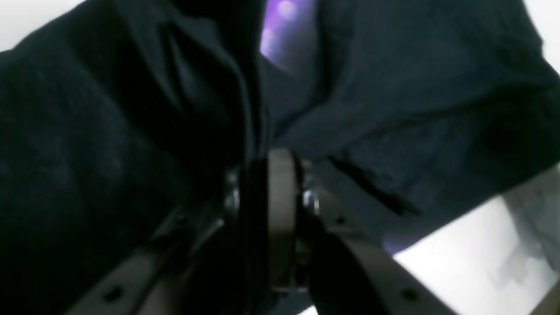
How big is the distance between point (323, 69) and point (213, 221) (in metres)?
0.130

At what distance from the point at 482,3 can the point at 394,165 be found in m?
0.139

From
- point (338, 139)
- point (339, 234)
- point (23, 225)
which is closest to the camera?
point (339, 234)

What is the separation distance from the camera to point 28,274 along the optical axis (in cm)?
11.6

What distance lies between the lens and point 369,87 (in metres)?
0.188

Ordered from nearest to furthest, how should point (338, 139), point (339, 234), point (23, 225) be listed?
point (339, 234), point (23, 225), point (338, 139)

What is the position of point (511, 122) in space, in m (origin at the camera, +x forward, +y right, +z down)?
(0.217, 0.148, -0.022)

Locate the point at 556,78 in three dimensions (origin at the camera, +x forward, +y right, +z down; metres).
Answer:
(0.235, 0.190, -0.054)

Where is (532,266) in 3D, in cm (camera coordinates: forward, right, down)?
(21.6, 16.5, 7.2)

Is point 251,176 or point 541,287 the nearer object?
point 251,176

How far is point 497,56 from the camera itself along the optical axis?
0.226 metres

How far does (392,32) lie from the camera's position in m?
0.203

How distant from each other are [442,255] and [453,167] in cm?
5.3

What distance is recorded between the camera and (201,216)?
0.085 metres

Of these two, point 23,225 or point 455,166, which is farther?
point 455,166

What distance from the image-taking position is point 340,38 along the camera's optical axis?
0.190 m

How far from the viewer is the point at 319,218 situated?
0.085 metres

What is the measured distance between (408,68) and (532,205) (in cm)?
12.9

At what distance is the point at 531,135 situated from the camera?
0.718 feet

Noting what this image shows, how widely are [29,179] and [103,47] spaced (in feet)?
0.197

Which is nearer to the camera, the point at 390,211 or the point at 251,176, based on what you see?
the point at 251,176

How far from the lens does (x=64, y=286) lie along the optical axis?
0.117 metres

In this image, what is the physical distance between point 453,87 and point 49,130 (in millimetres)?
217
